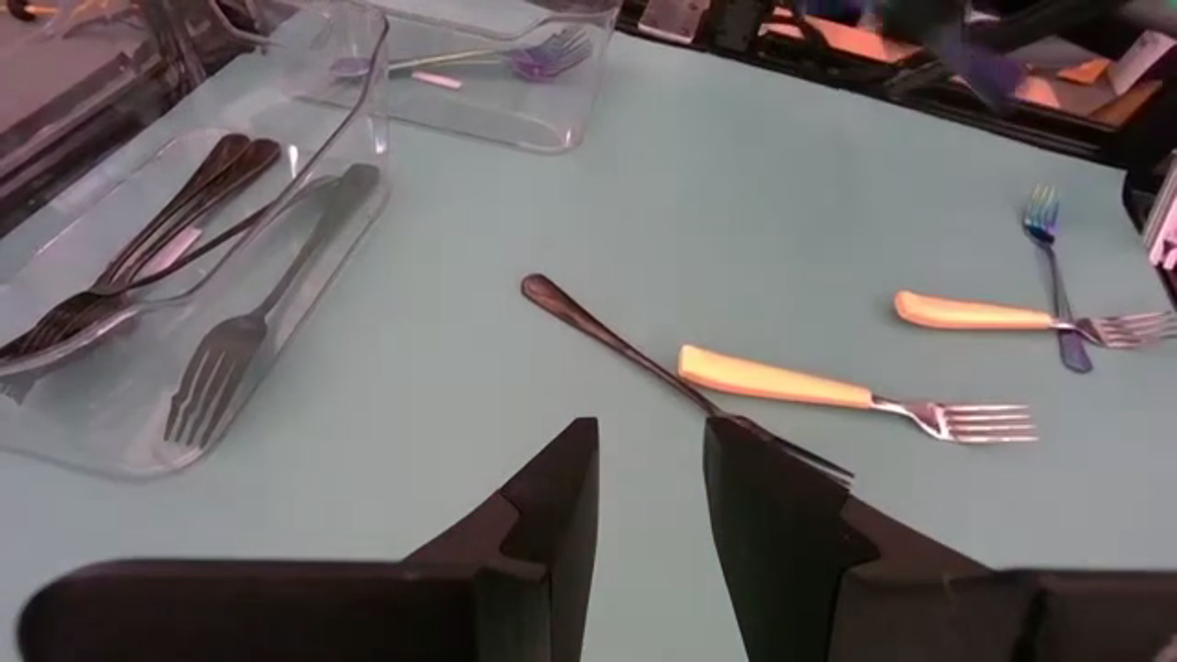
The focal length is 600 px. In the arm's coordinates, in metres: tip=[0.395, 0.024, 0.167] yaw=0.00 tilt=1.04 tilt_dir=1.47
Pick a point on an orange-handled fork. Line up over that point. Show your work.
Orange-handled fork: pixel (830, 390)
Going straight down, the gripper lands at: (552, 651)
Offset right in the image ≈ 0.146 m
Offset up in the image ≈ 0.130 m
Image right, in the arm's axes = (cos(yaw), sin(yaw)) = (cos(0.00), sin(0.00)) = (1.000, 0.000)
Image up, in the arm's axes = (-sin(yaw), cos(yaw)) = (0.000, 1.000)
Move = offset right * image right + offset up * image up = 0.146 * (1.000, 0.000) + 0.130 * (0.000, 1.000) = (0.146, 0.130) m
New position = tip + move = (0.395, 0.024) + (0.146, 0.130) = (0.541, 0.154) m
Distance to move = sqrt(0.146^2 + 0.130^2) = 0.195 m
Lined up to begin with (within 0.02 m)? 0.195 >= 0.02, so no
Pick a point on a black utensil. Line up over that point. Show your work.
Black utensil: pixel (589, 317)
Going straight down, the gripper lands at: (552, 651)
Offset right in the image ≈ 0.013 m
Offset up in the image ≈ 0.173 m
Image right, in the arm's axes = (cos(yaw), sin(yaw)) = (cos(0.00), sin(0.00)) = (1.000, 0.000)
Image up, in the arm's axes = (-sin(yaw), cos(yaw)) = (0.000, 1.000)
Move = offset right * image right + offset up * image up = 0.013 * (1.000, 0.000) + 0.173 * (0.000, 1.000) = (0.013, 0.173) m
New position = tip + move = (0.395, 0.024) + (0.013, 0.173) = (0.408, 0.197) m
Distance to move = sqrt(0.013^2 + 0.173^2) = 0.173 m
Lined up to begin with (within 0.02 m)? 0.173 >= 0.02, so no
